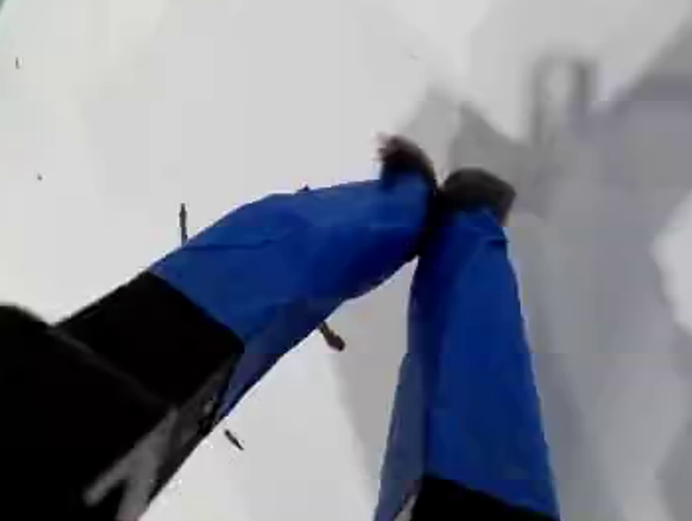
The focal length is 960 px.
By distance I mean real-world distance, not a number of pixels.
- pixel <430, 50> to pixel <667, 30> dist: 4.3 cm
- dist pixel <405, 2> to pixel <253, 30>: 3.7 cm
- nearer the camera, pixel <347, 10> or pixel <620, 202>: pixel <620, 202>
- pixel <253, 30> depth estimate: 19.6 cm
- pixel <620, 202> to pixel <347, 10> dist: 6.3 cm
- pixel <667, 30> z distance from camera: 14.4 cm
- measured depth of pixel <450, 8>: 16.7 cm
